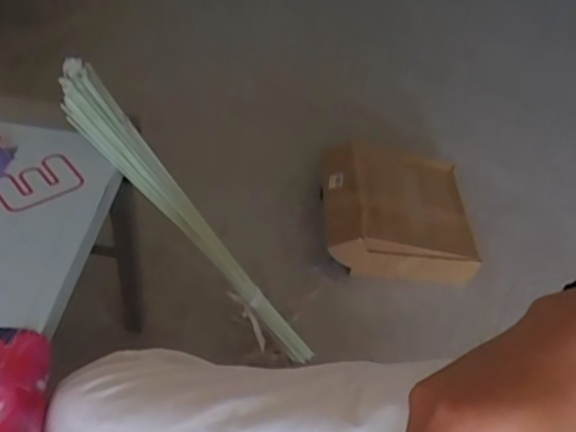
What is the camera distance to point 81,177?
2.358 feet

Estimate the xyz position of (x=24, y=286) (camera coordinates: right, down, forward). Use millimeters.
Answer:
(-268, 72, 588)

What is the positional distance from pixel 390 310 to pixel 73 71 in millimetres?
860

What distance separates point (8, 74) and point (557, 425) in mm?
1556

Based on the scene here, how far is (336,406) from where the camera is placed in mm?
438

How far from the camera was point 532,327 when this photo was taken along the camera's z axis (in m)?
0.296

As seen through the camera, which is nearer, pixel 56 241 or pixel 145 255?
pixel 56 241

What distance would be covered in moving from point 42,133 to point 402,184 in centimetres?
98.5

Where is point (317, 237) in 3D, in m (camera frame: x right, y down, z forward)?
(0.070, 0.050, 1.352)

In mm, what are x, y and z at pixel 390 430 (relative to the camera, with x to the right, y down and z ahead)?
(72, 151, 407)

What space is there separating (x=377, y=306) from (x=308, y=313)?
16.6cm

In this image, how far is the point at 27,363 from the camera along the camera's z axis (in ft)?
1.749

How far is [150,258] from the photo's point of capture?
111.9 centimetres

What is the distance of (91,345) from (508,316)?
0.895 meters

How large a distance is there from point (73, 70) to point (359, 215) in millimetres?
771

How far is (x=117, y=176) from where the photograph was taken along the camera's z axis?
0.744m

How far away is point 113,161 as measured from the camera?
0.738 meters

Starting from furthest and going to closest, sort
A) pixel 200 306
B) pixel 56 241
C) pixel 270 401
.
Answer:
pixel 200 306
pixel 56 241
pixel 270 401

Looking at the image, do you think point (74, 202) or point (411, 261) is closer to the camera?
point (74, 202)

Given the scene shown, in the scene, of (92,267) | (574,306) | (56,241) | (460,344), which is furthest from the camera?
(460,344)

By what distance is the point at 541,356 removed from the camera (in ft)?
0.877

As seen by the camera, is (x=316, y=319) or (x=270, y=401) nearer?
(x=270, y=401)

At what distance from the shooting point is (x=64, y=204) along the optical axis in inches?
26.74
